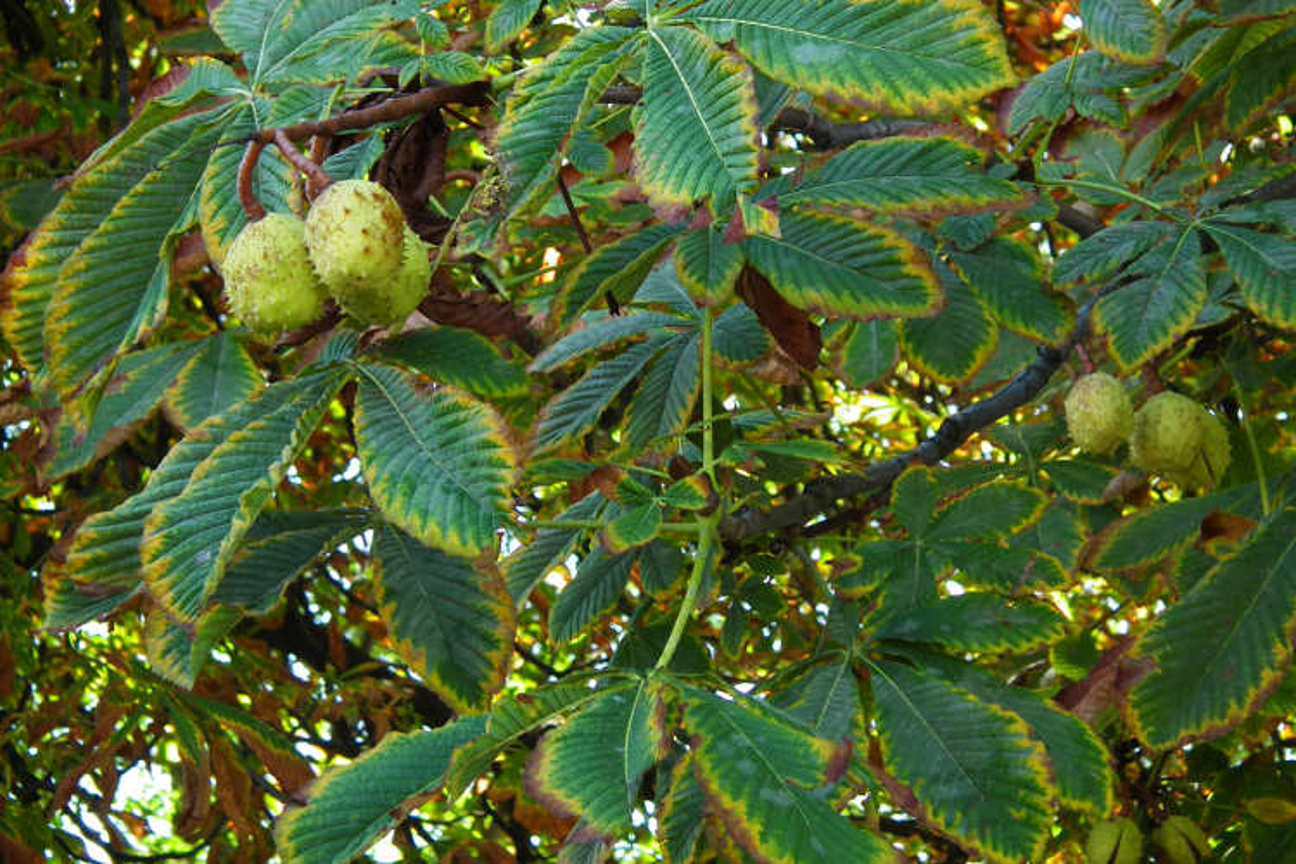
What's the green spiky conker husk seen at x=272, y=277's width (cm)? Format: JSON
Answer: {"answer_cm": 4.9}
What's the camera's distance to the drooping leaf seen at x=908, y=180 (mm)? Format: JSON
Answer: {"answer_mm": 867}
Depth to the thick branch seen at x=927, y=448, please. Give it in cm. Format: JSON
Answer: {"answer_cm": 117.2}
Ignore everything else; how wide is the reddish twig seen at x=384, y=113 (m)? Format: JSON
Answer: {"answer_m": 0.010}
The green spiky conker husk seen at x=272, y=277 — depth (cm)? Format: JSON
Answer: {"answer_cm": 77.0}
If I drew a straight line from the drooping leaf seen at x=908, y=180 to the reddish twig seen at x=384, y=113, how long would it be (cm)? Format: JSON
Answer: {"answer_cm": 25.9}
